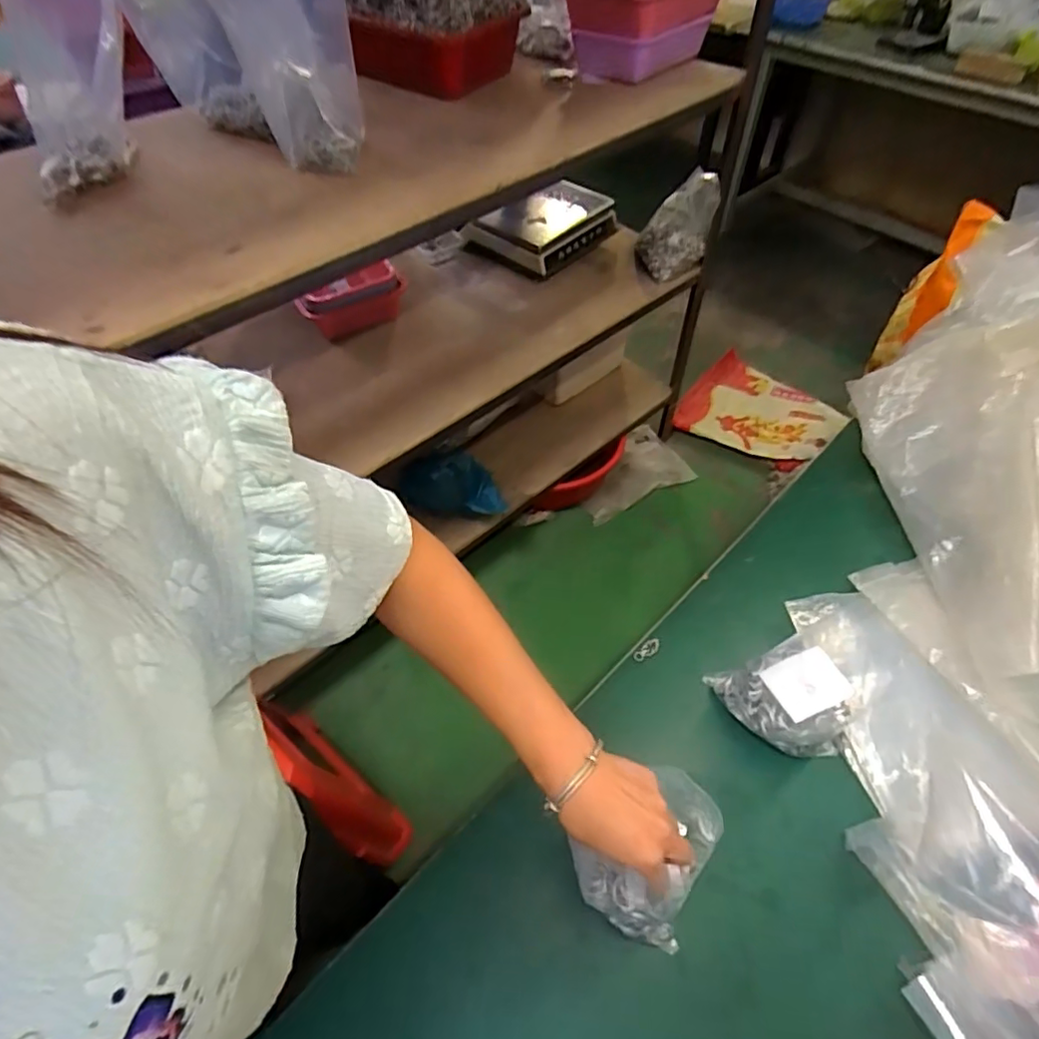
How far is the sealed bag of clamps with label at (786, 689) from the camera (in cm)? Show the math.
Opposite edges: (756, 659), (836, 755)
Real span ≈ 12.6 cm
Span in pixels = √((836 − 756)² + (755 − 659)²) = 125 px
Focal length ≈ 580 px
Distance from the camera = focal length × real span ÷ span in pixels = 580 × 12.6 ÷ 125 = 58.5 cm
